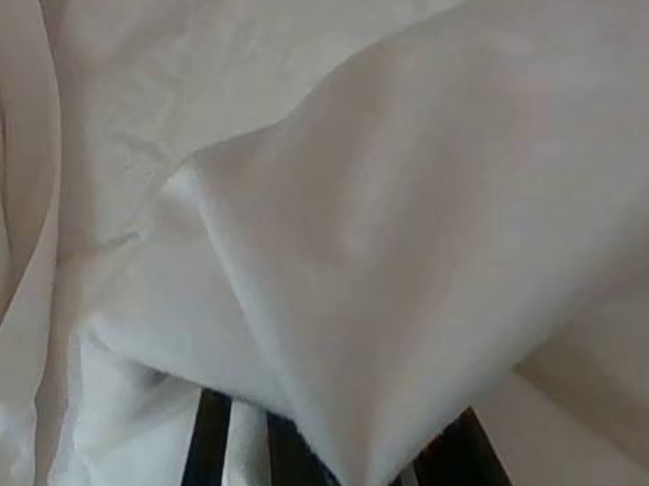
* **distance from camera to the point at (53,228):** 90.0 centimetres.
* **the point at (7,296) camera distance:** 80.5 centimetres.
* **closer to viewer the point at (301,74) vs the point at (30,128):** The point at (301,74).
